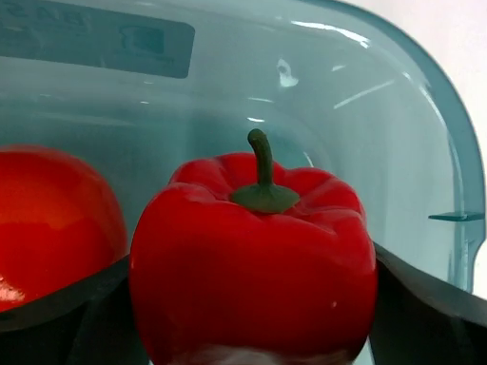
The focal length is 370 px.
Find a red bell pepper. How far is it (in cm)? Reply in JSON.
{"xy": [253, 258], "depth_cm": 8.4}
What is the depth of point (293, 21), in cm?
12.6
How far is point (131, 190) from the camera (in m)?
0.191
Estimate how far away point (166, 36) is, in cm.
13.3
